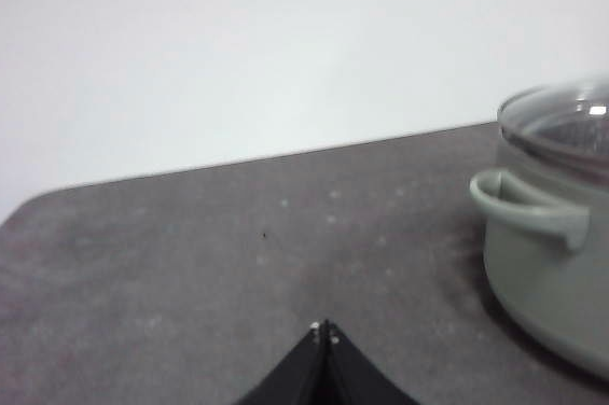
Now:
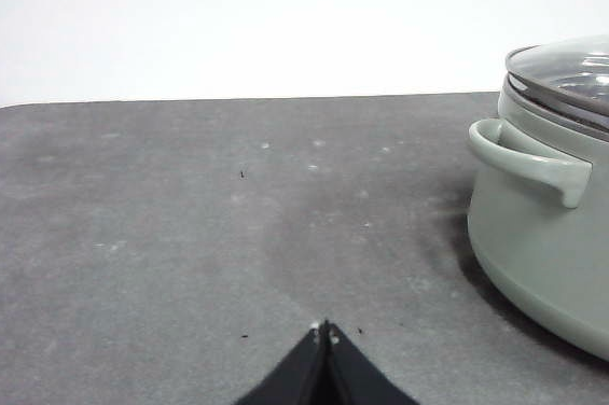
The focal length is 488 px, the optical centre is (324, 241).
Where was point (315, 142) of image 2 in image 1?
[331, 194]
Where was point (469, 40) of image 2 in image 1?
[469, 76]
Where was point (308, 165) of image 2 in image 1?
[327, 218]
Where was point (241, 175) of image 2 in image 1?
[264, 235]
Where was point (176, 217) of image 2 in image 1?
[206, 285]
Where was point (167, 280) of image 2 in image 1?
[204, 350]
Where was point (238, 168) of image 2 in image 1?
[261, 229]
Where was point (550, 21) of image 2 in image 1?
[547, 47]
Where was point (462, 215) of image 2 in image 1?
[480, 254]
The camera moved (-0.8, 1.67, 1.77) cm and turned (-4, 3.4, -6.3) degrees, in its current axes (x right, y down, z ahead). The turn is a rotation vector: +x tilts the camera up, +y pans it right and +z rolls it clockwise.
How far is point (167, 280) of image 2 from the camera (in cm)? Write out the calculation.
In image 1: (204, 350)
Lens distortion: small
Corrected for the turn = (204, 350) rotated by (4, -3.4, 6.3) degrees = (165, 301)
Disparity in y = 301 - 280 = 21 px
Pixels from centre = 301 - 241 = 60 px
Depth = (focal length * move down - pixels from centre * move ahead) / disparity = (488 * 1.67 - 60 * 1.77) / 21 = (814.96 - 106.2) / 21 = 708.76 / 21 = 33.8 cm
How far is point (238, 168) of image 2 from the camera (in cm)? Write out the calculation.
In image 1: (261, 229)
Lens distortion: small
Corrected for the turn = (261, 229) rotated by (4, -3.4, 6.3) degrees = (235, 186)
Disparity in y = 186 - 168 = 18 px
Pixels from centre = 186 - 241 = -55 px
Depth = (focal length * move down - pixels from centre * move ahead) / disparity = (488 * 1.67 - (-55) * 1.77) / 18 = (814.96 - (-97.35)) / 18 = 912.31 / 18 = 50.7 cm
